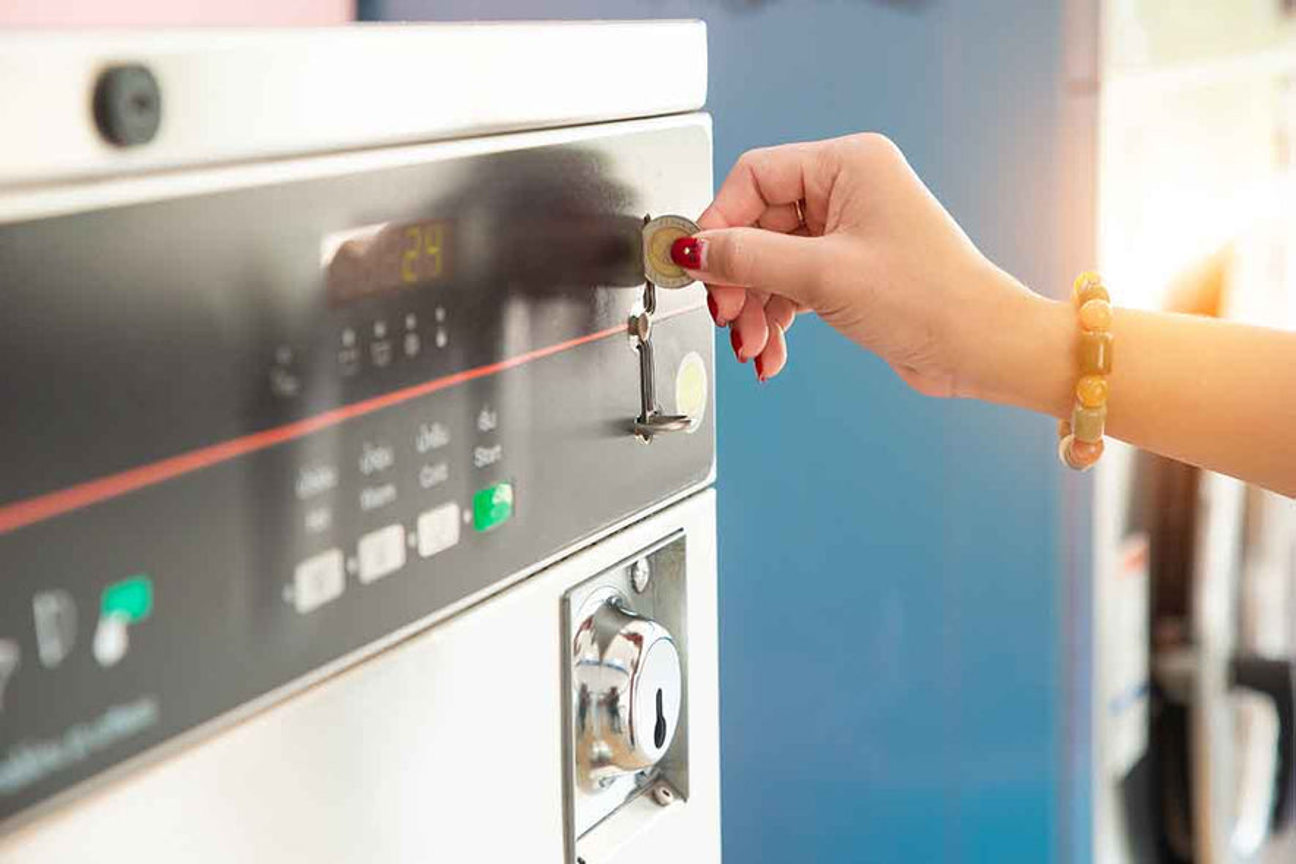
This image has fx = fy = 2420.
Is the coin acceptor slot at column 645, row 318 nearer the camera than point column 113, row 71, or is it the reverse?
point column 113, row 71
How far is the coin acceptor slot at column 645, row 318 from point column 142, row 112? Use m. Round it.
approx. 0.24 metres
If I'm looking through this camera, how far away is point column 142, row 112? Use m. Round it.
approx. 0.65 metres
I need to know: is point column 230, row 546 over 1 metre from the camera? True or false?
false
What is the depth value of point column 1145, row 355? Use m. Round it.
approx. 0.91 metres
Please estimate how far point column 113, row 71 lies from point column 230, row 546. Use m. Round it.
approx. 0.14 metres
